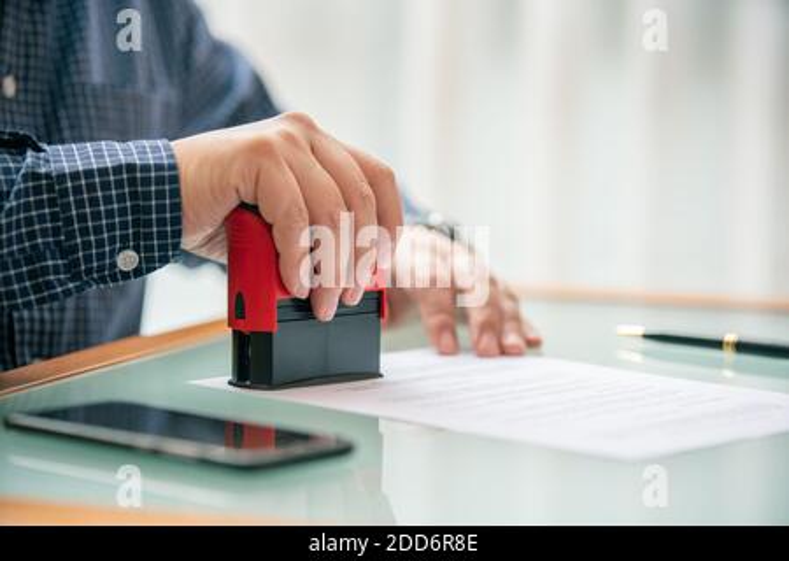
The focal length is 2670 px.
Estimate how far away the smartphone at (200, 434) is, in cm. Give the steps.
Edges: (5, 417), (352, 447)
Actual size parallel to the image plane ≈ 14.7 cm
Size in pixels = sqrt((352 - 5)^2 + (447 - 417)^2) = 348 px
Distance from the camera = focal length * actual size / size in pixels = 2670 * 14.7 / 348 = 112.8 cm
